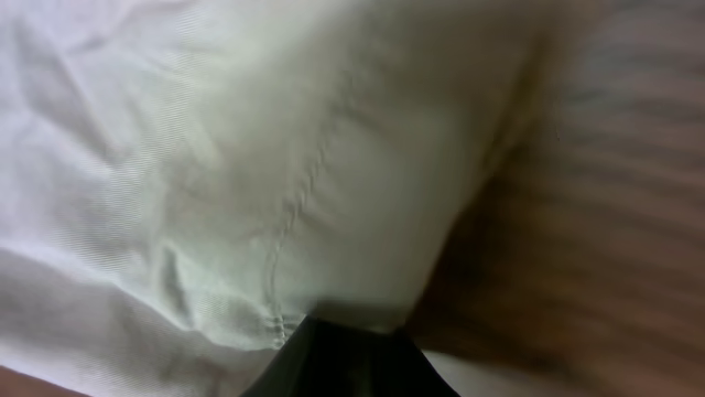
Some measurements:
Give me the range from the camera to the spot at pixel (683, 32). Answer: 6.4 cm.
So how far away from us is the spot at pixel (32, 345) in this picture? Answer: 13.8 cm.
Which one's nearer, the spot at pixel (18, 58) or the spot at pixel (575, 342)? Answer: The spot at pixel (575, 342).
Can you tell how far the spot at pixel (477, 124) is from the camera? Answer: 8.0 cm.
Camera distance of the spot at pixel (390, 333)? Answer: 7.8 cm.
